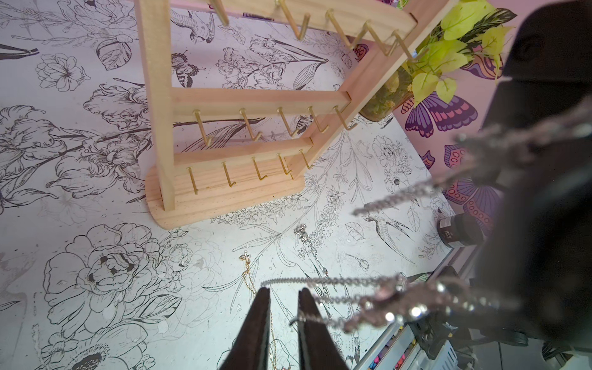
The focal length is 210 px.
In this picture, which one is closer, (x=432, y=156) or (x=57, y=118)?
(x=57, y=118)

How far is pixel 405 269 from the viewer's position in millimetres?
446

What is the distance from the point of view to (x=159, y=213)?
10.45 inches

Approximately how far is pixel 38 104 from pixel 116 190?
147mm

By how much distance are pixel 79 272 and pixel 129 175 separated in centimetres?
11.6

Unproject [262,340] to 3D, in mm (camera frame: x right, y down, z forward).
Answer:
(-12, 50, 72)

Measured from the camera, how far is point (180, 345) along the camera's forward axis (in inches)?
9.38

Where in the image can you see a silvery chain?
[336,282]

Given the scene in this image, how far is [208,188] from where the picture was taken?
11.98 inches

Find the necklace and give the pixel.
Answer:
(245, 256)

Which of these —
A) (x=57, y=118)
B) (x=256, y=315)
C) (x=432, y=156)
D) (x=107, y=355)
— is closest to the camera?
(x=256, y=315)

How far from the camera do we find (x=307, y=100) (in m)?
0.221

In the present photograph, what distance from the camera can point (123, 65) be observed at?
1.066ft

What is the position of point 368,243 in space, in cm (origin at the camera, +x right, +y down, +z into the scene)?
(14.2, 10.9, 42.5)

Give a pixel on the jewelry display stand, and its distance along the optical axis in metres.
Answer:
(159,94), 0.128 metres

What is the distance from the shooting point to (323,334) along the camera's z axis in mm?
68

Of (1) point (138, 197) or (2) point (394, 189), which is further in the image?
(2) point (394, 189)

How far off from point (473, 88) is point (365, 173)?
0.352 meters

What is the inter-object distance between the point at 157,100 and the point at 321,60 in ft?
1.887

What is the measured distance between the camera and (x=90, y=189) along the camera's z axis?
0.249 meters
